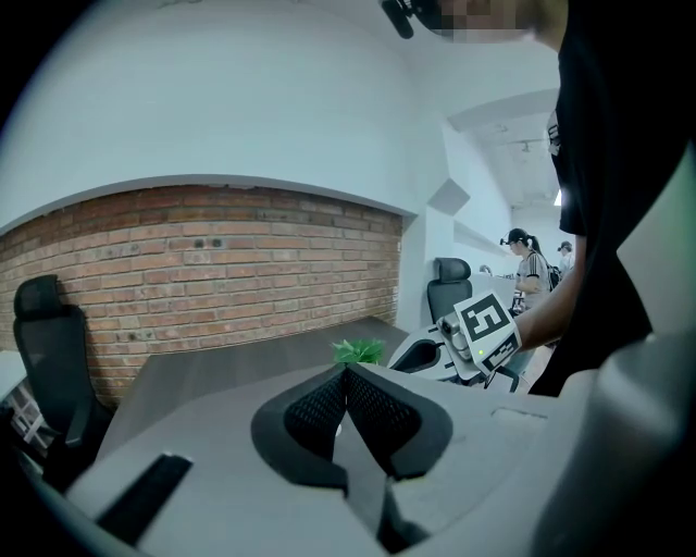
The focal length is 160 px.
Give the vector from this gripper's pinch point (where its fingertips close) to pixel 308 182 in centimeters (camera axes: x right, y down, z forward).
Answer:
(-16.1, -41.5, 44.9)

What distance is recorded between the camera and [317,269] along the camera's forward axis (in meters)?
0.779

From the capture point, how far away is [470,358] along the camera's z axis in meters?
0.169

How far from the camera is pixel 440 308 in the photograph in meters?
0.880

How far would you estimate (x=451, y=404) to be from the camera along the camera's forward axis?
0.053 metres

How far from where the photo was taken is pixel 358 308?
960 mm

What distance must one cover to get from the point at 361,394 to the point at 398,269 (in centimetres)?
109.7

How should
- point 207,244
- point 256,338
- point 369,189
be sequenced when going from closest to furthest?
point 207,244
point 256,338
point 369,189

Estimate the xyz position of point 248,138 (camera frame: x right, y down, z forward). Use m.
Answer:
(-0.345, -0.480, 0.410)

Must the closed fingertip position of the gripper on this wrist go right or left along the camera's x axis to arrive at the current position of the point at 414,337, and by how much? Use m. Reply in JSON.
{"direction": "right", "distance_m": 0.099}

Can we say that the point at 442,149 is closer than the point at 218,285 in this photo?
No

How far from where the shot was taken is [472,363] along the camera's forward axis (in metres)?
0.165

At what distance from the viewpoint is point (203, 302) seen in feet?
1.700

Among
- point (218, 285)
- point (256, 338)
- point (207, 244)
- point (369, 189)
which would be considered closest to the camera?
point (207, 244)

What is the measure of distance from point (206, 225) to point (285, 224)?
0.319 meters

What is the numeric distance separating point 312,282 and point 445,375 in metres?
0.678

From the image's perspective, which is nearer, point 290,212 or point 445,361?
point 445,361

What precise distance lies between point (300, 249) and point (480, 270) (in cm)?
258.2

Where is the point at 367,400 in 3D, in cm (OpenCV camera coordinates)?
(1.0, 6.8, 7.8)

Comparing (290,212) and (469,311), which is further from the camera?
(290,212)

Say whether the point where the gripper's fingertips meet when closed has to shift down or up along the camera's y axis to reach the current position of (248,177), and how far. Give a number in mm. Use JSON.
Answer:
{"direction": "up", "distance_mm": 394}

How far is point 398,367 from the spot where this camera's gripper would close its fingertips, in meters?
0.165

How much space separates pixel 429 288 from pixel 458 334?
75.7 cm

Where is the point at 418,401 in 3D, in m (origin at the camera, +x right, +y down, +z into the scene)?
(0.030, 0.054, 0.058)

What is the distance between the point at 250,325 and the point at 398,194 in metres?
0.990

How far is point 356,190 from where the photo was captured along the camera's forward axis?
680 mm

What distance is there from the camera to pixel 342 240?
0.835 metres
